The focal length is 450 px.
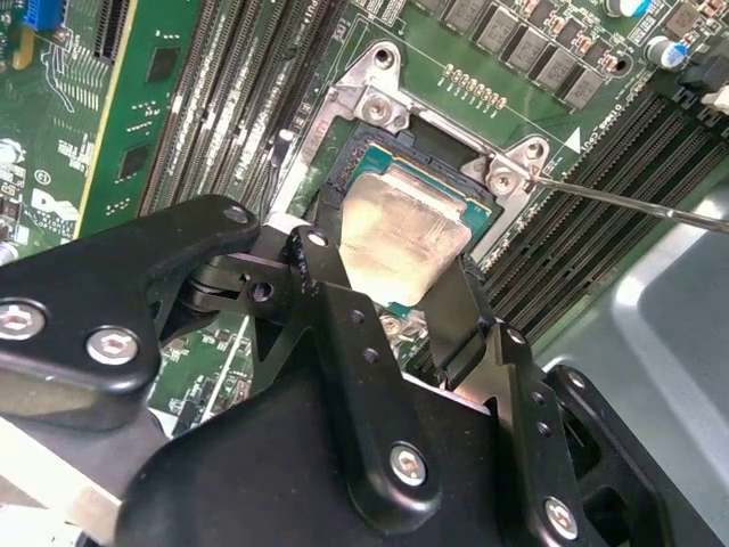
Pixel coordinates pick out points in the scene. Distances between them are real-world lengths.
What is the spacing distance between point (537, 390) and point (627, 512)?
2.7 cm

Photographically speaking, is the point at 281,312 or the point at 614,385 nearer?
the point at 281,312

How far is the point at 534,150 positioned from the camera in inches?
5.69

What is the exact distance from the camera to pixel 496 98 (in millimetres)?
135

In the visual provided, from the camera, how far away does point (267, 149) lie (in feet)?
0.47

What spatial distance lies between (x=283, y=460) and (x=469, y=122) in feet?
0.38

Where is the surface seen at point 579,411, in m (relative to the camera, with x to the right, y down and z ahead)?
(0.050, 0.033, 0.104)

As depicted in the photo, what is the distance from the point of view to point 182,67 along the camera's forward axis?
0.13 m

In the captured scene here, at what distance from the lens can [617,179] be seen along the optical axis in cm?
14.6

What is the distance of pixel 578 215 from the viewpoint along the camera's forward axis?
0.508ft

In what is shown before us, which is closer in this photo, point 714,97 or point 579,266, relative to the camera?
point 714,97

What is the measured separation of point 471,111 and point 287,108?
0.183 ft

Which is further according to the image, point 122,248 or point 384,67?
point 384,67

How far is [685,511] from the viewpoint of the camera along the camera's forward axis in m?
0.09

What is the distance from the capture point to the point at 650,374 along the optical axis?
14.9 cm

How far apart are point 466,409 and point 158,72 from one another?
0.362ft

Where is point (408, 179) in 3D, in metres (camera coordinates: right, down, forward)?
(0.014, -0.028, 0.140)

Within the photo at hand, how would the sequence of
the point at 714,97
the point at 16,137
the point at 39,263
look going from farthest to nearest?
the point at 16,137 > the point at 714,97 > the point at 39,263

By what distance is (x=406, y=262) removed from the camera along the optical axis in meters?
0.15

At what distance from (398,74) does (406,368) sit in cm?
12.1

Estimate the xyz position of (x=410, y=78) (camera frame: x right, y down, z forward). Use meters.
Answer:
(0.014, -0.057, 0.132)

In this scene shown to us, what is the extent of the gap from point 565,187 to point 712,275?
0.07m

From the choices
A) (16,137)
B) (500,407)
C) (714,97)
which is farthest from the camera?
(16,137)
